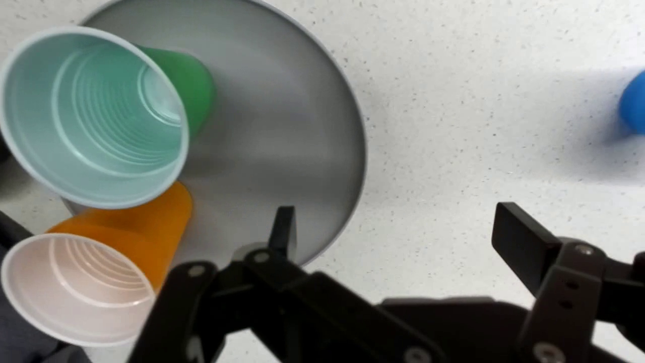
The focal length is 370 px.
<question>The orange cup @ (151, 226) vs the grey plate @ (302, 152): is the first one nearer the camera?</question>
<answer>Yep</answer>
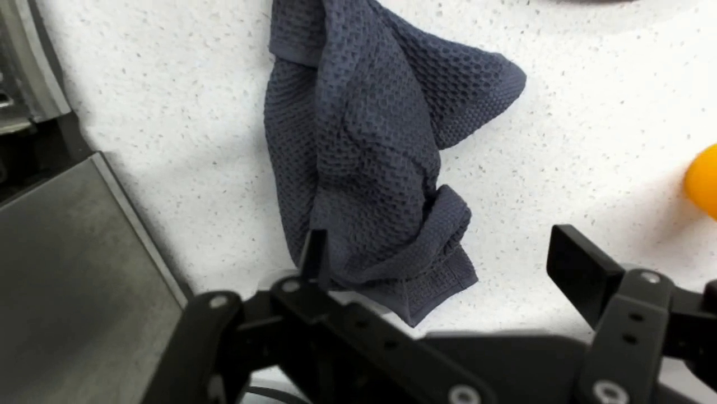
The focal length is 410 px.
<question>Pixel (456, 271) vs pixel (131, 378): is the first one nearer the camera?</question>
<answer>Nope</answer>
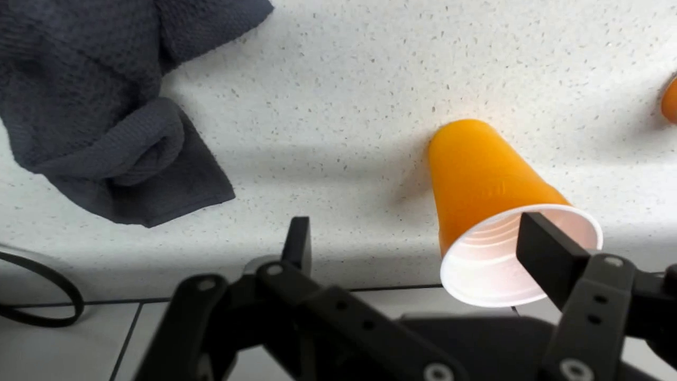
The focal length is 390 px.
<question>Pixel (185, 52) vs pixel (42, 72): is the first one nearer the camera?</question>
<answer>Nope</answer>
